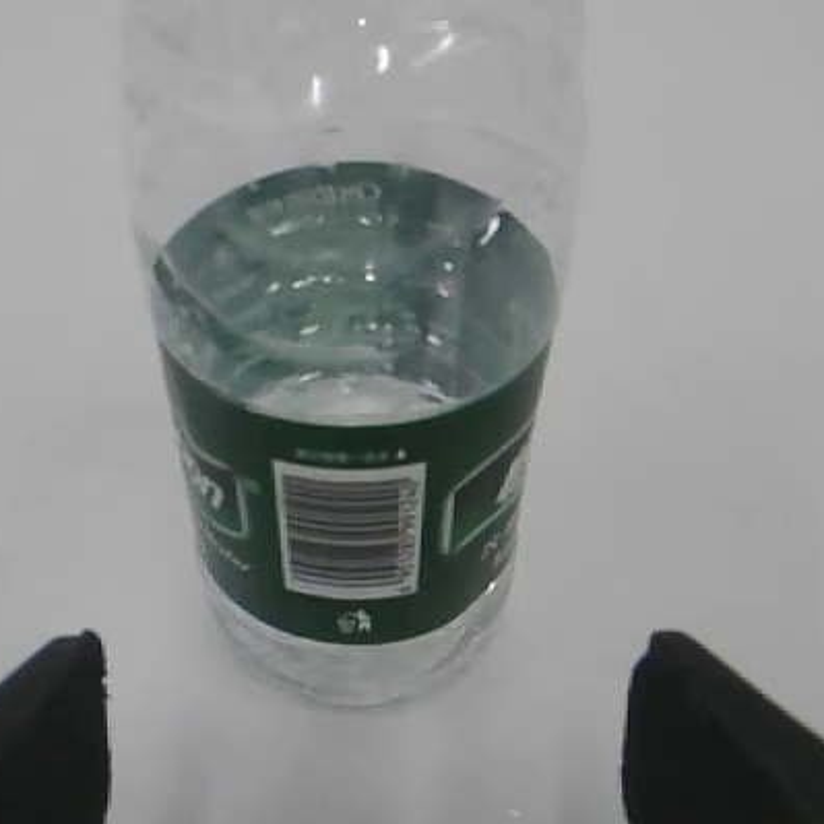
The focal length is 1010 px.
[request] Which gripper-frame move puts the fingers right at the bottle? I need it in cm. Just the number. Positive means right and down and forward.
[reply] (-2.6, -3.7, 26.3)
